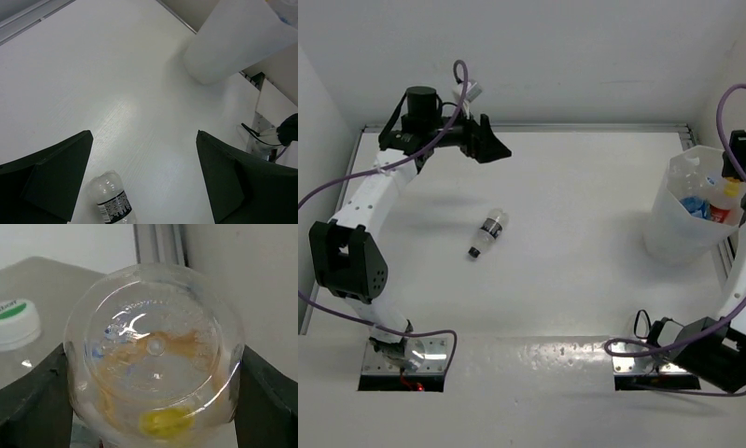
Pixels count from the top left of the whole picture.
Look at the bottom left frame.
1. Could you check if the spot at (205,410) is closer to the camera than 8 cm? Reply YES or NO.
NO.
